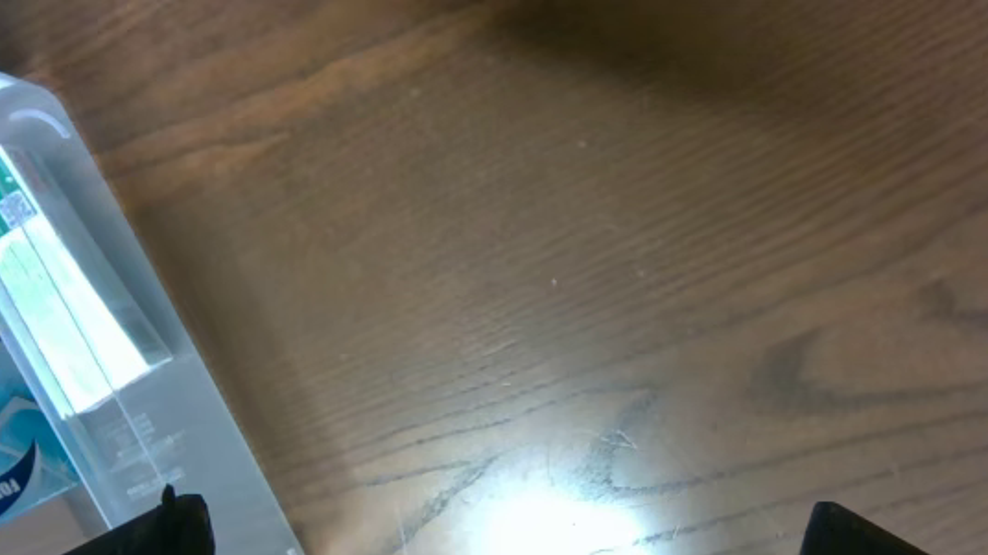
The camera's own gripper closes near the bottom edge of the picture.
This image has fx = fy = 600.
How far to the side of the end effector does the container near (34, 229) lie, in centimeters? 21.6 centimeters to the left or so.
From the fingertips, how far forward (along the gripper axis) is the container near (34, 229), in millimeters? 191 millimeters in the pointing direction.
